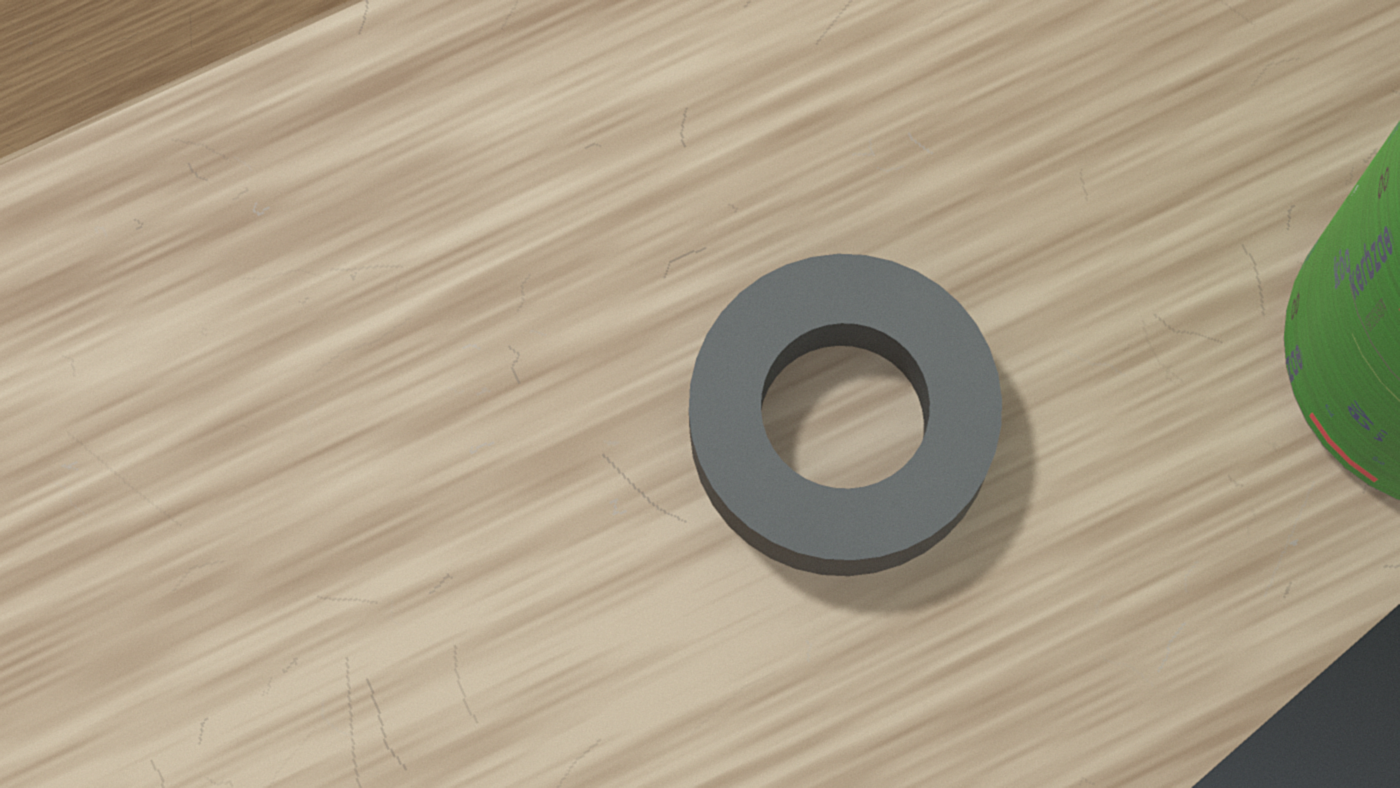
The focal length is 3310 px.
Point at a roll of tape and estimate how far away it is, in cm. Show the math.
Location: (879, 325)
Edges: (845, 254), (845, 575)
Size in the image = 575 - 254 = 321 px
Real size: about 6.1 cm
Depth = focal length * real size / size in the image = 3310 * 6.1 / 321 = 62.9 cm
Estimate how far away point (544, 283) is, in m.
0.651
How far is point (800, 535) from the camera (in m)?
0.620
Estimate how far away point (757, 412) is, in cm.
62.5
